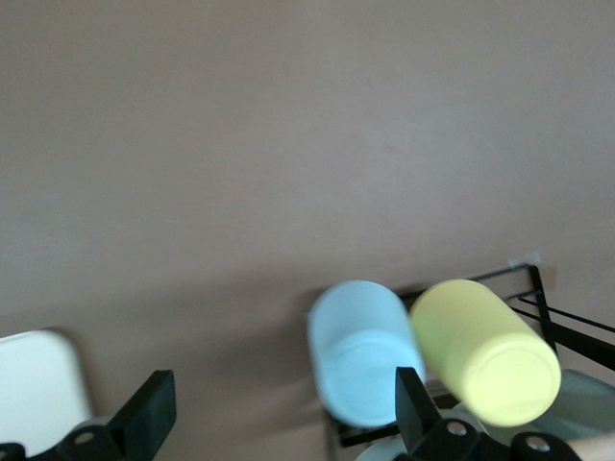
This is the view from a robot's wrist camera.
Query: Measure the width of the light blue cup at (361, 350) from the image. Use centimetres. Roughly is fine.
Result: Side to side, the width of the light blue cup at (361, 350) is about 6 centimetres.
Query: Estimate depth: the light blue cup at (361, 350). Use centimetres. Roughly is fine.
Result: Along the camera's viewing axis, the light blue cup at (361, 350) is 21 centimetres out.
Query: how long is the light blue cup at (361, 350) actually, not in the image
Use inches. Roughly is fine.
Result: Tip to tip, the light blue cup at (361, 350) measures about 4 inches.
